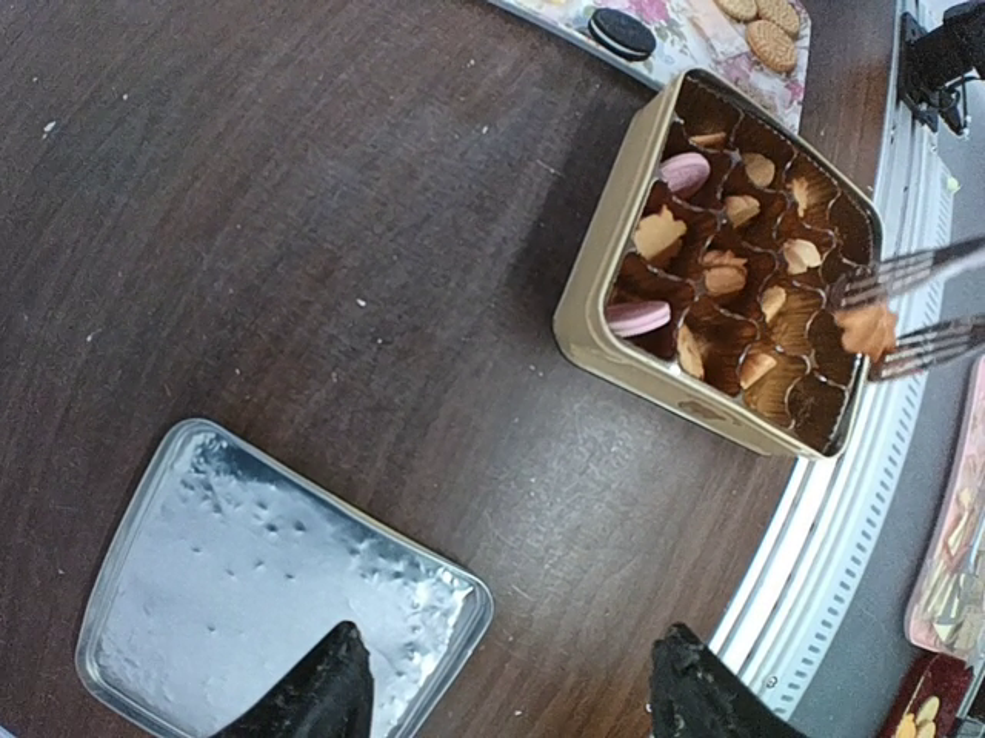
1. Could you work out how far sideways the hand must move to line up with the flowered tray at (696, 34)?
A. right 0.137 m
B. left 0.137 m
A
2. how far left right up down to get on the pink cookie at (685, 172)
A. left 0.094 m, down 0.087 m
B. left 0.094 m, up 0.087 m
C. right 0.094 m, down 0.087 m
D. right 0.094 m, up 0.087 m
D
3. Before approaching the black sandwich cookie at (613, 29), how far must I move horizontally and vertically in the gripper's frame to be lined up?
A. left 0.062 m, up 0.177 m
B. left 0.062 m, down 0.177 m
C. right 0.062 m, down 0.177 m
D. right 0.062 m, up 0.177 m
D
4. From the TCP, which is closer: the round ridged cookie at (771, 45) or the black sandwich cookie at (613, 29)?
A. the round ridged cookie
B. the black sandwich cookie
B
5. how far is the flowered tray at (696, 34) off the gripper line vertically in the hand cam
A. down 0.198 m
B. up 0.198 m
B
